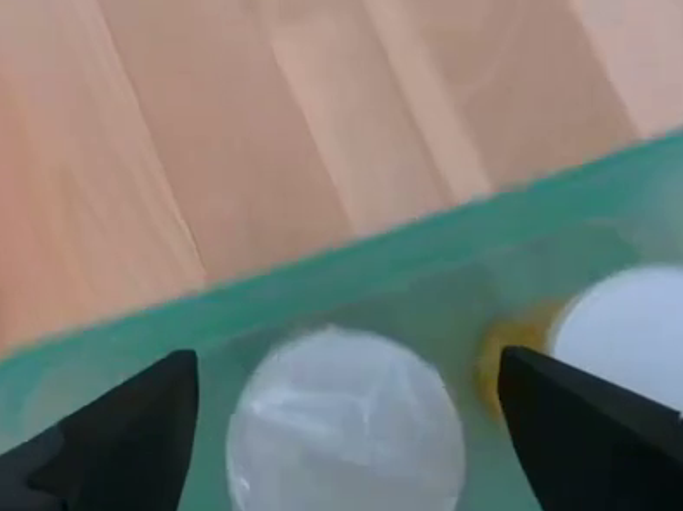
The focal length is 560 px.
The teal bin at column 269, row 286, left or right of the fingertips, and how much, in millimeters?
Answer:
Left by 21 mm
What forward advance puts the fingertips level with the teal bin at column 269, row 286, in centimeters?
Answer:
6.6 cm
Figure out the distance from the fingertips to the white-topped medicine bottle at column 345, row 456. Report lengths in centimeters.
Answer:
1.5 cm
